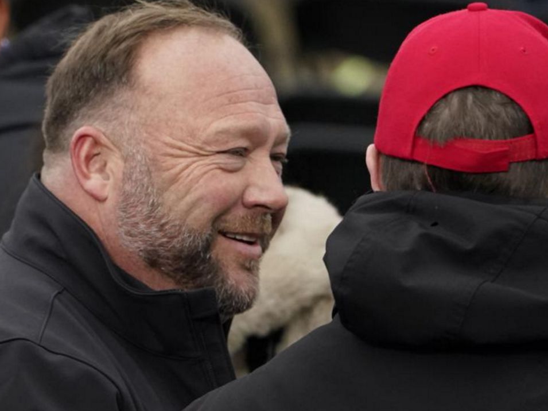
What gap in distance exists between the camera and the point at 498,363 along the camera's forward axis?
3.72m

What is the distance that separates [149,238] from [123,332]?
0.33 metres

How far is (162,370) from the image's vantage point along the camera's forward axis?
524 cm

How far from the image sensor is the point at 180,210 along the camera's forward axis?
566 cm

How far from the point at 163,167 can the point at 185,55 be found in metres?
0.27

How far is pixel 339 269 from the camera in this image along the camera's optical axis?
12.4 feet

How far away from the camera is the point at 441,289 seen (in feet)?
11.9

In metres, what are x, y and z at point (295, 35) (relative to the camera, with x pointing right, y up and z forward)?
(0.09, 0.74, 12.32)

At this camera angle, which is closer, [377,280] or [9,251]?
[377,280]

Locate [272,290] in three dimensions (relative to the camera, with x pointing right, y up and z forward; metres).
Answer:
(0.00, -0.19, 6.47)

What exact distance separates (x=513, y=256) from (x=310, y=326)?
2.91 metres

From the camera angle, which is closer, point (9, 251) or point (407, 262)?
point (407, 262)

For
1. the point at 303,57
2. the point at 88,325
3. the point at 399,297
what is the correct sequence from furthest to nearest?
the point at 303,57
the point at 88,325
the point at 399,297

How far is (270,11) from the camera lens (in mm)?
12071

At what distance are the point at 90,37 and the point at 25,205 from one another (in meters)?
0.53

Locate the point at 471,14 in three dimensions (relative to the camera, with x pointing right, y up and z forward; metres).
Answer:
(0.29, 0.28, 4.13)

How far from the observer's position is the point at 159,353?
5.26 metres

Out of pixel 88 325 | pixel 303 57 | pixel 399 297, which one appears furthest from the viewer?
pixel 303 57

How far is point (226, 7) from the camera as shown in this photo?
11295 mm

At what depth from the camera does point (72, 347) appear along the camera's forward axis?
4829 mm

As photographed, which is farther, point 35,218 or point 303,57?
point 303,57

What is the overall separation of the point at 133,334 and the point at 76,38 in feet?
4.58

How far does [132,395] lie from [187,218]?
2.57 feet
